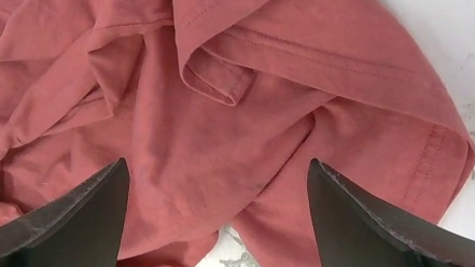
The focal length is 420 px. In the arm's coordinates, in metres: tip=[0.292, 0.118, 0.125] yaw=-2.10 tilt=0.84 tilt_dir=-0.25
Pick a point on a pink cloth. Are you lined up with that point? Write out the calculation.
Pink cloth: pixel (198, 42)
Spot straight below the gripper: (265, 140)
Gap right in the image ≈ -0.030 m
Gap up in the image ≈ 0.053 m
Image right, in the arm's axes = (cos(yaw), sin(yaw)) = (cos(-2.10), sin(-2.10)) = (-0.505, -0.863)
Image up, in the arm's axes = (-sin(yaw), cos(yaw)) = (0.863, -0.505)
Move = gap right × image right + gap up × image up = -0.030 × (-0.505, -0.863) + 0.053 × (0.863, -0.505) = (0.061, -0.001) m
Goal = tip + move = (0.292, 0.118) + (0.061, -0.001) = (0.353, 0.117) m
Distance to move = √(0.061² + (-0.001)²) = 0.061 m
Lined up (within 0.02 m)? 0.061 ≥ 0.02, so no
